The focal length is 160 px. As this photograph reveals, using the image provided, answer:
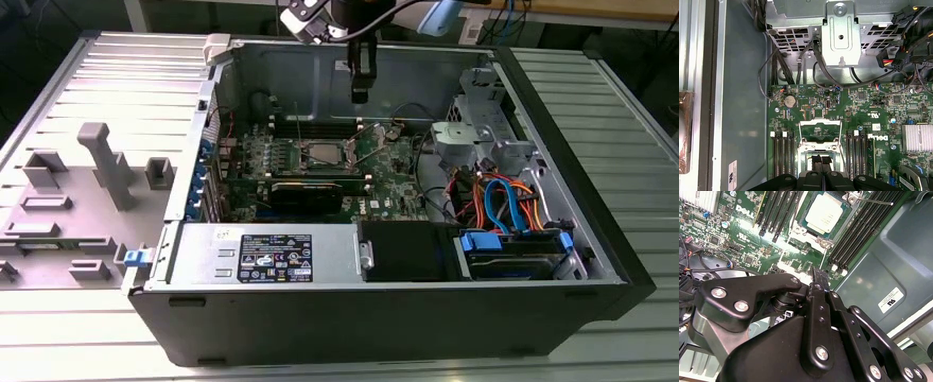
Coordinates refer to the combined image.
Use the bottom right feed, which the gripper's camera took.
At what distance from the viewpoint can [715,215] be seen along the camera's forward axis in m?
0.22

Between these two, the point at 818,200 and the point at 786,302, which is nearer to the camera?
the point at 786,302

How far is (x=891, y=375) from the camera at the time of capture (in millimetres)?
83

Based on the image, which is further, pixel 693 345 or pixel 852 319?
pixel 693 345

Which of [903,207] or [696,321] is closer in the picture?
[696,321]

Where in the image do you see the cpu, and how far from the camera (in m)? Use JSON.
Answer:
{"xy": [825, 212], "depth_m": 0.217}

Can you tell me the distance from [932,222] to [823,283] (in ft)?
0.47

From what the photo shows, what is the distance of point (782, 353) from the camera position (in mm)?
63

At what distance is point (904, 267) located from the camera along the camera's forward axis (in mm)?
177

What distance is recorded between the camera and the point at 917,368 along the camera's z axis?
0.287 feet

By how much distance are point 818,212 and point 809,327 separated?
0.19m

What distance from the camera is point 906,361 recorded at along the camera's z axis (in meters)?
0.09

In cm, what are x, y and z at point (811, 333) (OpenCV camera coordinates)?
(0.3, 2.2, 7.1)

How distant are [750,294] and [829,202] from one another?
0.18 m

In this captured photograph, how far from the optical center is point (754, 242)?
0.815ft

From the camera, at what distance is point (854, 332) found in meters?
0.09

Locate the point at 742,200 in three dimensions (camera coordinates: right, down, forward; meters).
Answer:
(-0.086, -0.117, 0.214)

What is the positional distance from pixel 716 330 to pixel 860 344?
6.8 cm
